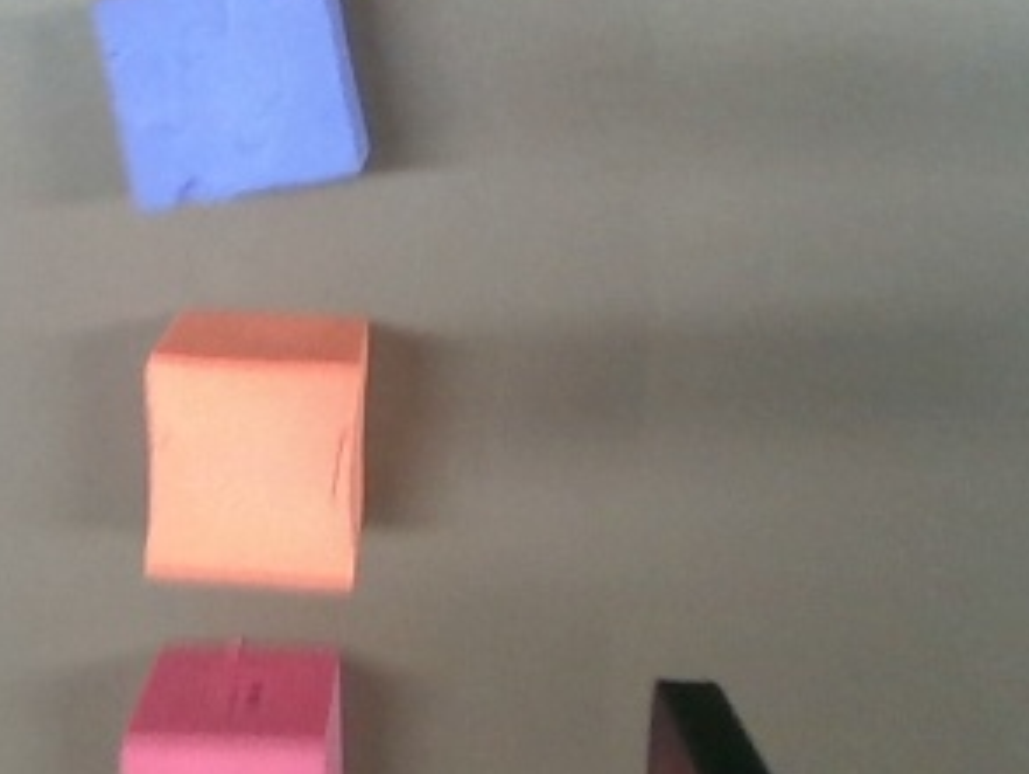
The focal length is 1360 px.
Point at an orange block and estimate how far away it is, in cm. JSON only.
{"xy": [250, 394], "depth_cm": 37.0}
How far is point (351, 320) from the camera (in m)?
0.425
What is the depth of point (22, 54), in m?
0.418
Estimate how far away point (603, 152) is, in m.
0.411
